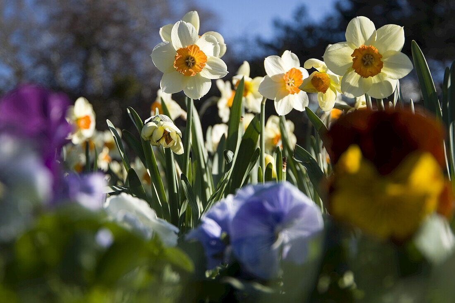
**Give me the width of the small orange center at (x=190, y=60), please. Tell me briefly.**
In reality, the small orange center at (x=190, y=60) is 0.030 meters wide.

**Tell me how far into the scene the green leaf at (x=425, y=81) sits, measured from the camera. Tell me briefly.**
The estimated depth of the green leaf at (x=425, y=81) from the camera is 0.465 meters.

**Where along the depth axis is the daffodil bud at (x=163, y=133), counting from the camera? Tell me briefly.**
The camera is separated from the daffodil bud at (x=163, y=133) by 0.481 meters.

